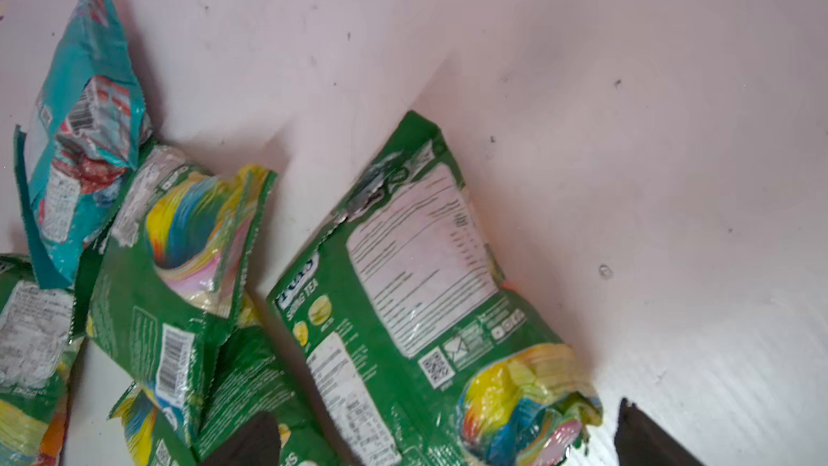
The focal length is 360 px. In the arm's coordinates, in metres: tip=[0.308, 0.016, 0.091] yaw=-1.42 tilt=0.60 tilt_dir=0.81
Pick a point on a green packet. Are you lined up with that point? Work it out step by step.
Green packet: pixel (460, 398)
Going straight down, the gripper lands at: (482, 368)
Offset right in the image ≈ -0.009 m
Offset up in the image ≈ -0.012 m
Image right, in the arm's axes = (cos(yaw), sin(yaw)) = (cos(-1.42), sin(-1.42)) = (0.150, -0.989)
Image up, in the arm's axes = (-sin(yaw), cos(yaw)) = (0.989, 0.150)
Move = offset right × image right + offset up × image up = -0.009 × (0.150, -0.989) + (-0.012) × (0.989, 0.150) = (-0.013, 0.007) m
Target = tip + move = (0.308, 0.016) + (-0.013, 0.007) = (0.295, 0.023) m
Distance to move = √((-0.013)² + 0.007²) = 0.015 m
Lined up (within 0.02 m)? 0.015 < 0.02, so yes
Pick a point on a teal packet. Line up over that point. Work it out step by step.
Teal packet: pixel (74, 155)
Going straight down, the gripper lands at: (482, 368)
Offset right in the image ≈ -0.252 m
Offset up in the image ≈ 0.090 m
Image right, in the arm's axes = (cos(yaw), sin(yaw)) = (cos(-1.42), sin(-1.42)) = (0.150, -0.989)
Image up, in the arm's axes = (-sin(yaw), cos(yaw)) = (0.989, 0.150)
Move = offset right × image right + offset up × image up = -0.252 × (0.150, -0.989) + 0.090 × (0.989, 0.150) = (0.051, 0.263) m
Target = tip + move = (0.308, 0.016) + (0.051, 0.263) = (0.359, 0.279) m
Distance to move = √(0.051² + 0.263²) = 0.268 m
Already lined up (within 0.02 m)? 0.268 ≥ 0.02, so no
